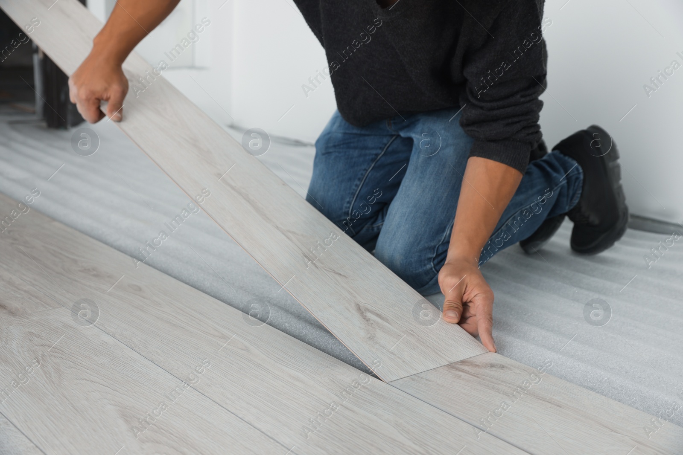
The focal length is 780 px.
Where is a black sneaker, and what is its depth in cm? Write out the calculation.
Position in the image: (596, 192)
Opposite edges: (591, 126), (600, 250)
Apparent span = sqrt((600 - 591)^2 + (250 - 126)^2) = 124 px
Real span: about 25.4 cm
Distance from the camera = focal length * real span / apparent span = 780 * 25.4 / 124 = 159.8 cm
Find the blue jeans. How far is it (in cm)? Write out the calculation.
Position in the image: (423, 191)
Opposite edges: (312, 178), (572, 205)
Apparent span = sqrt((572 - 312)^2 + (205 - 178)^2) = 261 px
Real span: about 50.2 cm
Distance from the camera = focal length * real span / apparent span = 780 * 50.2 / 261 = 150.0 cm
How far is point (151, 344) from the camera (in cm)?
117.2
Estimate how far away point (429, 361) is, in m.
1.181
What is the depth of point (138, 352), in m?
1.149
